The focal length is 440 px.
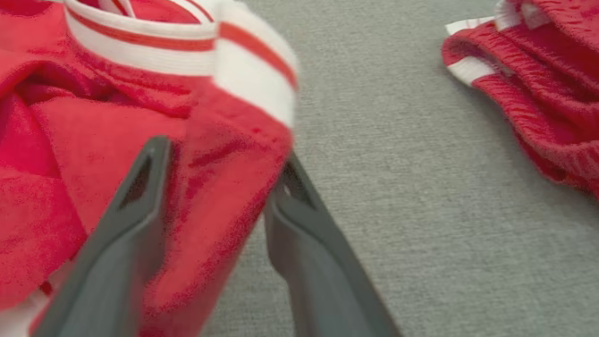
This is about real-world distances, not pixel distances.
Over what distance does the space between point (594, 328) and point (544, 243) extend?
0.033 meters

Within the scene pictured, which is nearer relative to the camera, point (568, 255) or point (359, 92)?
point (568, 255)

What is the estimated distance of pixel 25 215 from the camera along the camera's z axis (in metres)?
0.139

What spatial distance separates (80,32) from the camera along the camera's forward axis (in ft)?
0.479

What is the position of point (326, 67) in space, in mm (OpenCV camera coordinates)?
(16, -59, 261)

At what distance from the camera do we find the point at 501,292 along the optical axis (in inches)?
7.30

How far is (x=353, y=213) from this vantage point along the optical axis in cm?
19.8

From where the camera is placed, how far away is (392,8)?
316mm

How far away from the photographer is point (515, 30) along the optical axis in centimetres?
24.7

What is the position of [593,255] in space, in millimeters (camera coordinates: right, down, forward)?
(111, 32, 200)

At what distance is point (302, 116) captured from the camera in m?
0.230

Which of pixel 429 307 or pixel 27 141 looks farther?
pixel 429 307

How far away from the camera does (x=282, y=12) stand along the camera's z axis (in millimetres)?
304

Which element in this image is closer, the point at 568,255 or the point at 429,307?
the point at 429,307

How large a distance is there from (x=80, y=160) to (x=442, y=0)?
285 mm

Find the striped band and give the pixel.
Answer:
[164, 42]

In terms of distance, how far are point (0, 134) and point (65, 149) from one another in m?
0.037

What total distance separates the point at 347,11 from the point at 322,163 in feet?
0.483
